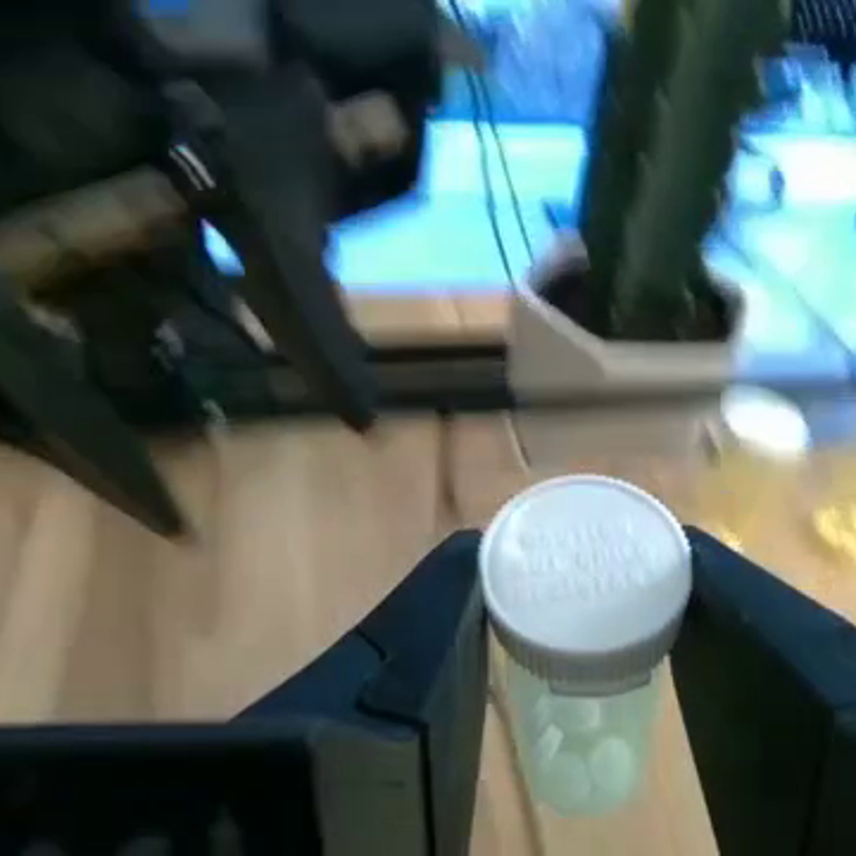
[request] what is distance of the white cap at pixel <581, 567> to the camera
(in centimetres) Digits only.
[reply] 9.1
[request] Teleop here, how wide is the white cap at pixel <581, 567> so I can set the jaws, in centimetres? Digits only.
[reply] 2.5
